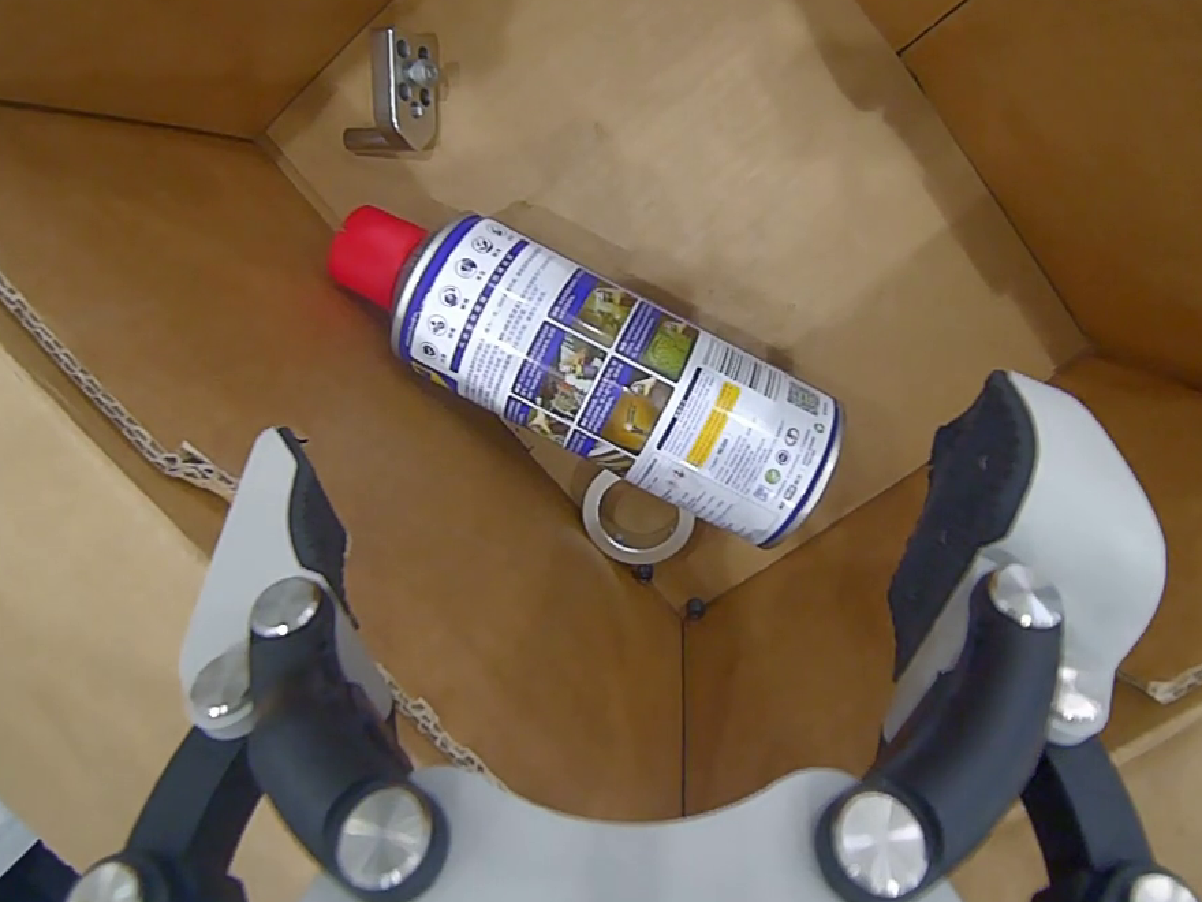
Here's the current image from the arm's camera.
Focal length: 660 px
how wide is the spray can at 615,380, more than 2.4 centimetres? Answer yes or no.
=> yes
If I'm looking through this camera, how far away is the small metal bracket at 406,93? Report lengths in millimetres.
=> 240 millimetres
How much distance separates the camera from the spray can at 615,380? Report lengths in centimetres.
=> 21.7 centimetres
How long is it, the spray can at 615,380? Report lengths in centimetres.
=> 19.3 centimetres
